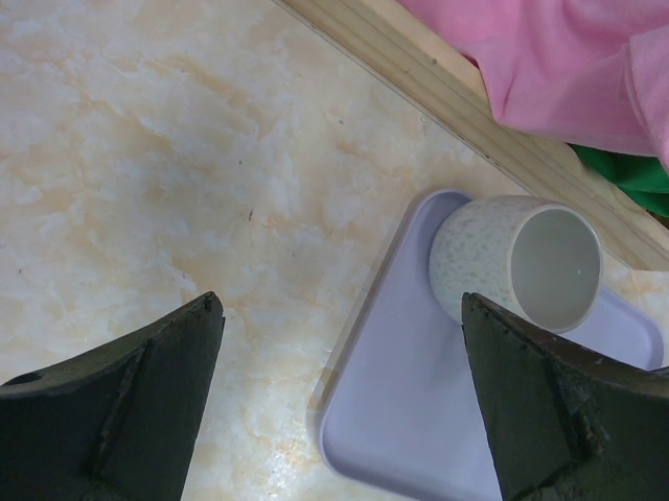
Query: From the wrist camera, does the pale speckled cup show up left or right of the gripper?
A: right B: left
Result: A: right
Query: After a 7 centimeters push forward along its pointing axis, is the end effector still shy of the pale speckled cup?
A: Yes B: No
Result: A: Yes
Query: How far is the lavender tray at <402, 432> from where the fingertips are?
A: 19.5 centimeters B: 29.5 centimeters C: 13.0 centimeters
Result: A: 19.5 centimeters
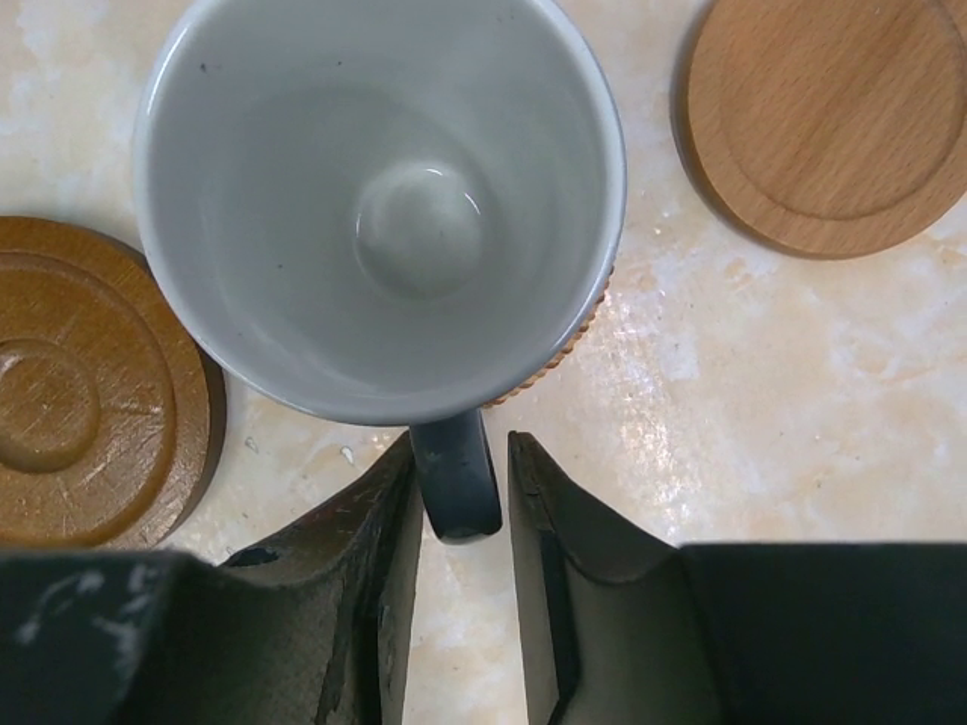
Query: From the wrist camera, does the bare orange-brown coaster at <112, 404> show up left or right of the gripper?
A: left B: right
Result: A: left
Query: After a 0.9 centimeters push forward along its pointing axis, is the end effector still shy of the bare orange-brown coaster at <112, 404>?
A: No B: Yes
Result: B: Yes
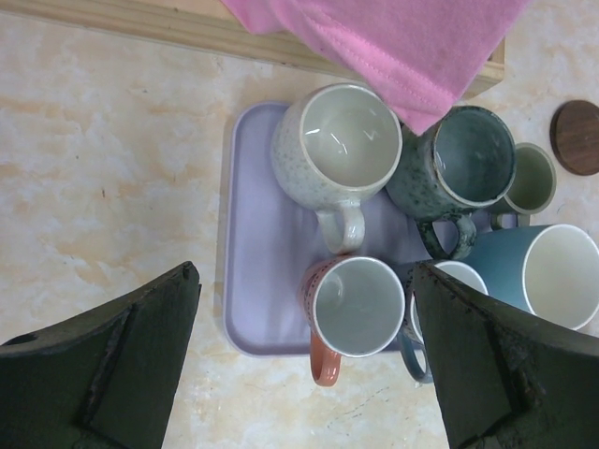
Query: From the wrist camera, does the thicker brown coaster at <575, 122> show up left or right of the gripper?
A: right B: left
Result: A: right
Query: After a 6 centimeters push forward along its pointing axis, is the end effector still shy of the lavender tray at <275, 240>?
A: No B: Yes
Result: B: Yes
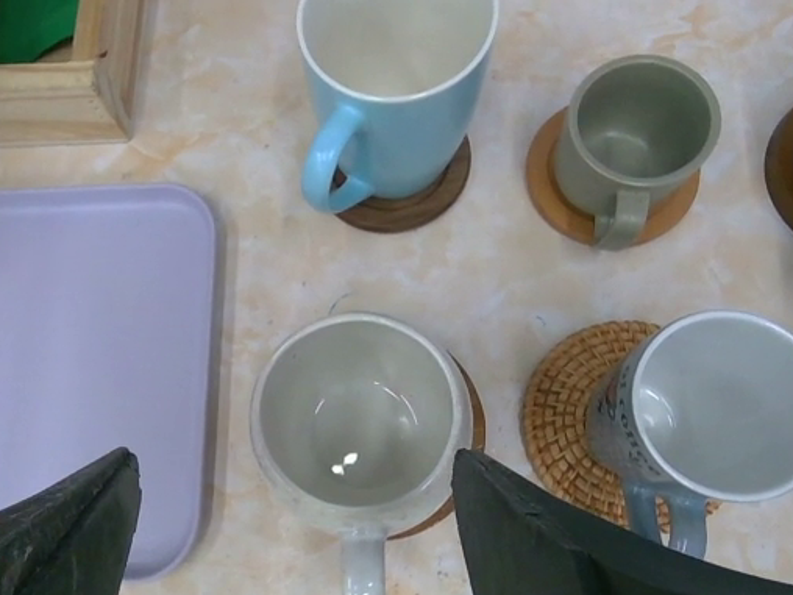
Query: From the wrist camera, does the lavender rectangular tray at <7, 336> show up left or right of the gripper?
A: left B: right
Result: A: left
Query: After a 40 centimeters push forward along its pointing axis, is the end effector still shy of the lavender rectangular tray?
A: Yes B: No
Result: B: No
